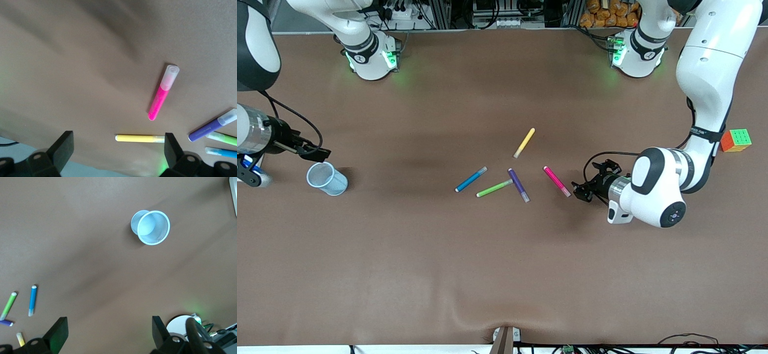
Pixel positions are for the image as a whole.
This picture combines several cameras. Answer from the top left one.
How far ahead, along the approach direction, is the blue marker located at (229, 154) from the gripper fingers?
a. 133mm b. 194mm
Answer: b. 194mm
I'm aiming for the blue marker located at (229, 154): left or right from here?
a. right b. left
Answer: a. right
